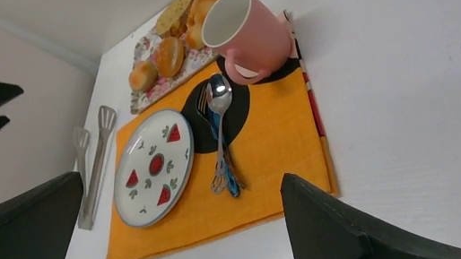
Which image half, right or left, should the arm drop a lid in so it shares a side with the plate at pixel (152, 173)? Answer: Left.
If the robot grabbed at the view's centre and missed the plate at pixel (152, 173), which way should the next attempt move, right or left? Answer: Left.
